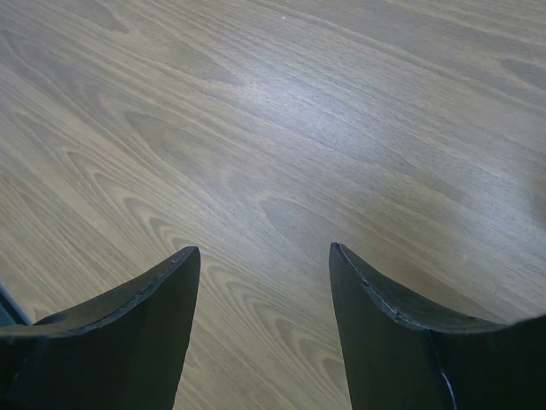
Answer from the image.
Pixel (x=56, y=213) is more remote from the camera than pixel (x=205, y=47) by 8 cm.
Pixel (x=43, y=314) is more remote from the camera than pixel (x=255, y=45) by 11 cm.
Pixel (x=230, y=113) is more remote from the camera than pixel (x=484, y=355) by 22 cm.
Taking depth into account, pixel (x=255, y=45) and pixel (x=205, y=47) are 4 cm apart.
From pixel (x=56, y=213) to pixel (x=43, y=314) it is 11 cm.
The scene depth at pixel (x=277, y=100) is 25 cm.
Pixel (x=277, y=100) and pixel (x=484, y=355) sit about 23 cm from each other.
